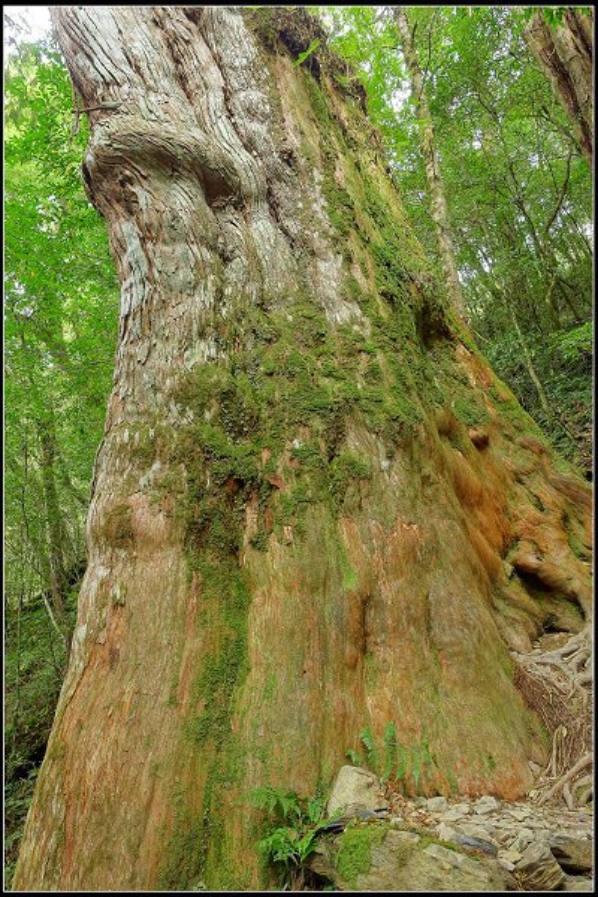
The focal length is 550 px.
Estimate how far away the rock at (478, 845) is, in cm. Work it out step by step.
Opposite edges: (454, 838), (497, 851)
Actual span ≈ 18.2 cm
Apparent span = √((497 − 454)² + (851 − 838)²) = 45 px
Distance from the camera = focal length × actual span ÷ apparent span = 550 × 18.2 ÷ 45 = 222.4 cm
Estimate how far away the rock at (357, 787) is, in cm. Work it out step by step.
Opposite edges: (327, 803), (387, 803)
Actual span ≈ 28.6 cm
Apparent span = 387 − 327 = 60 px
Distance from the camera = focal length × actual span ÷ apparent span = 550 × 28.6 ÷ 60 = 262.2 cm
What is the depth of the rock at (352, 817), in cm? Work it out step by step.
Opposite edges: (320, 830), (387, 809)
Actual span ≈ 31.2 cm
Apparent span = √((387 − 320)² + (830 − 809)²) = 70 px
Distance from the camera = focal length × actual span ÷ apparent span = 550 × 31.2 ÷ 70 = 245.1 cm
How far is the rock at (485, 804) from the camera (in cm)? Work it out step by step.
Opposite edges: (473, 809), (500, 802)
Actual span ≈ 13.2 cm
Apparent span = √((500 − 473)² + (809 − 802)²) = 28 px
Distance from the camera = focal length × actual span ÷ apparent span = 550 × 13.2 ÷ 28 = 259.3 cm
